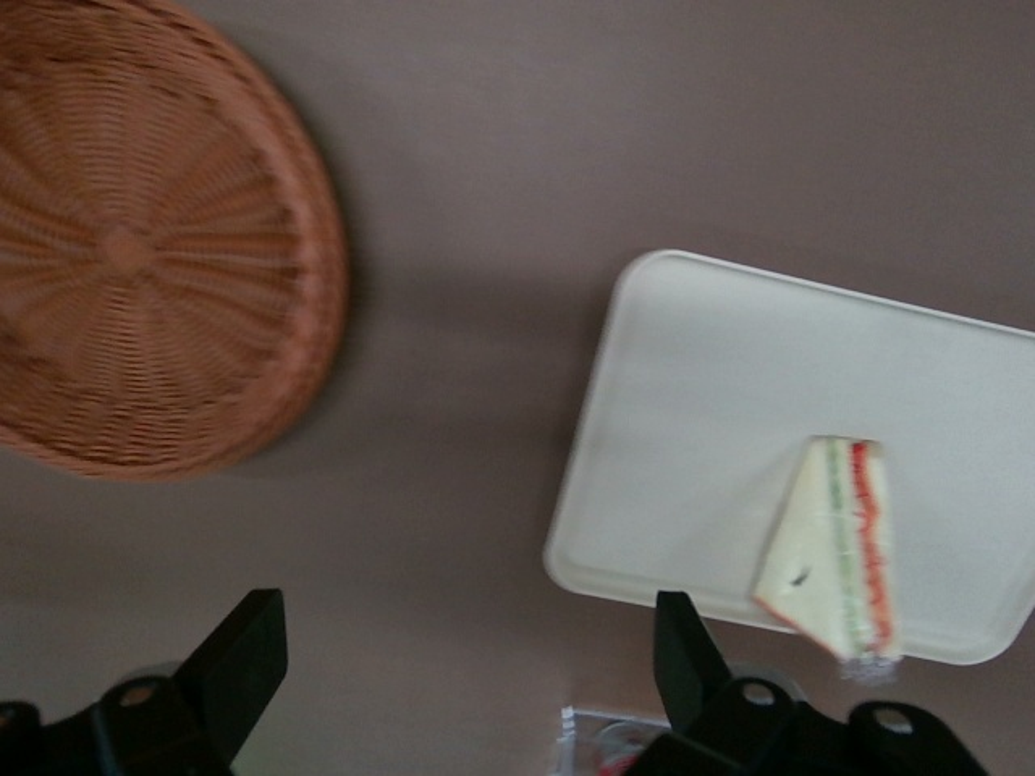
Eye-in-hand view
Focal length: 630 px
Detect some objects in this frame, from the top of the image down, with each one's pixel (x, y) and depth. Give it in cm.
- brown wicker basket: [173, 274]; 40.8 cm
- white tray: [712, 379]; 42.9 cm
- clear plastic package: [591, 742]; 53.1 cm

